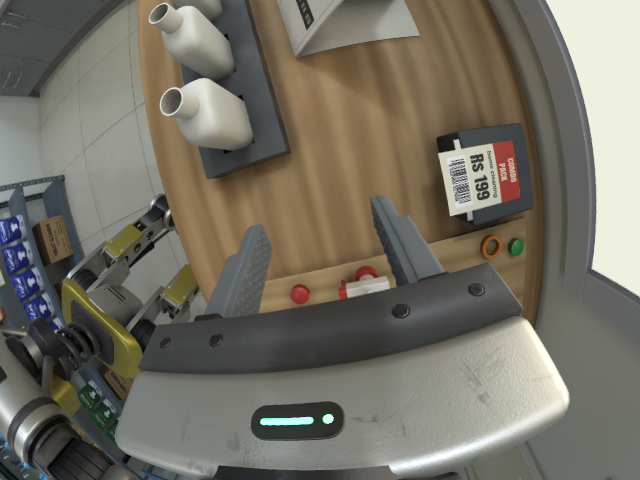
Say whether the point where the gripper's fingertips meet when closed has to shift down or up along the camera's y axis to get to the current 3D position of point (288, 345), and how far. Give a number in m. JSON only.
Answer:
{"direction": "down", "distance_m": 0.035}

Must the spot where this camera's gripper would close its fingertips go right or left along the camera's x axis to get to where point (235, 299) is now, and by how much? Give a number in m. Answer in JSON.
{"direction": "left", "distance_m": 0.033}

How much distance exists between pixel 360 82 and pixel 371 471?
1.261 ft

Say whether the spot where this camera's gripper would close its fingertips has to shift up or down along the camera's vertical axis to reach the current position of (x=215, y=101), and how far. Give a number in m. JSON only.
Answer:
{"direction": "up", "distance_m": 0.124}

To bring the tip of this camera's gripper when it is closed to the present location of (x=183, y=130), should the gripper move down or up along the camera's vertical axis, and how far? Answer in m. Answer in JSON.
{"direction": "up", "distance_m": 0.096}

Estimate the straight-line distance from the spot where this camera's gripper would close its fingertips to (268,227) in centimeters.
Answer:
23.6

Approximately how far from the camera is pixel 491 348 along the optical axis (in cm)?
4.1

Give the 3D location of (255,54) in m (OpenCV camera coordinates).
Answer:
(-0.087, -0.251, 0.272)

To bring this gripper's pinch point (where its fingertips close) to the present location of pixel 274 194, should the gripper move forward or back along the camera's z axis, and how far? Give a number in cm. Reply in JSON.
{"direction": "forward", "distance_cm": 20.9}

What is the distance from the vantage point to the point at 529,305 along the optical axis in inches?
15.06

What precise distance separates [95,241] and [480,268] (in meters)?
2.12

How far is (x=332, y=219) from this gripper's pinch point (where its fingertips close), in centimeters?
21.5

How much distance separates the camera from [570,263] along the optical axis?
26.0 centimetres

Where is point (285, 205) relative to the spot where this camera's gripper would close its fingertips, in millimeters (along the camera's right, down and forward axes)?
(-49, -41, 212)

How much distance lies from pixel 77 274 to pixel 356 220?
705 millimetres

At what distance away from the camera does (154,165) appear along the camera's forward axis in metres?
1.18

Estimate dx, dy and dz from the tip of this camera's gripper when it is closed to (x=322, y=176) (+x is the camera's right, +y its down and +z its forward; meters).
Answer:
(0.004, -0.080, 0.197)

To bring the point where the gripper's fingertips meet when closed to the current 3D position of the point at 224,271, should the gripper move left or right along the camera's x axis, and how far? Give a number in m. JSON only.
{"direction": "left", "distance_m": 0.045}

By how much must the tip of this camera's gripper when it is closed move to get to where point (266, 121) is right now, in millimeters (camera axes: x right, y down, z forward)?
(-68, -143, 147)

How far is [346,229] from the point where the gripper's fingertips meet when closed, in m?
0.22
